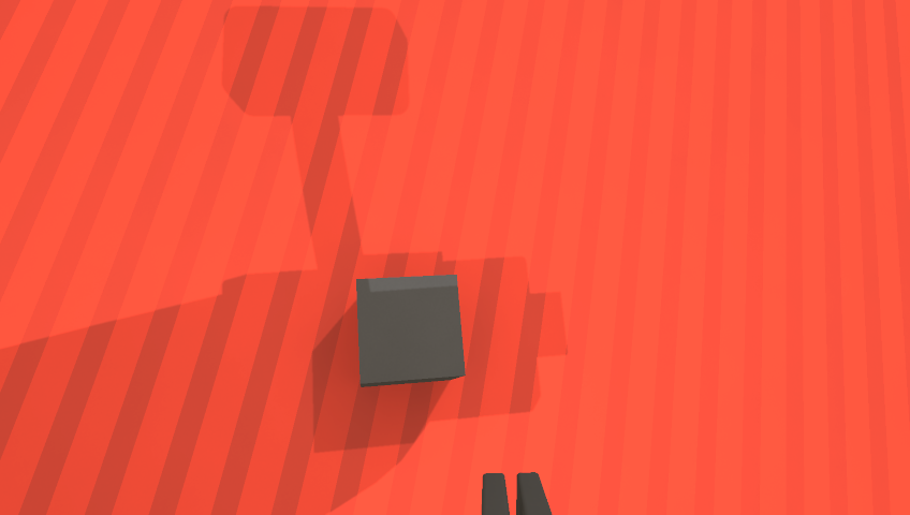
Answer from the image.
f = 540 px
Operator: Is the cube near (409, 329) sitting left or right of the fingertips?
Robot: The cube near (409, 329)? left.
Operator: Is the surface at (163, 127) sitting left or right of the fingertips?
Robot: The surface at (163, 127)? left.
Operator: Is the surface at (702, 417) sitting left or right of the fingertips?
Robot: The surface at (702, 417)? right.
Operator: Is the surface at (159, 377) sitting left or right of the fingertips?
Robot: The surface at (159, 377)? left.
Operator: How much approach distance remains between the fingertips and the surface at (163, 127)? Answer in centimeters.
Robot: The surface at (163, 127): 16.4 centimeters.
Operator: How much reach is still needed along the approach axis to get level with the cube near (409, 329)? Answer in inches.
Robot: 3.8 inches or so.
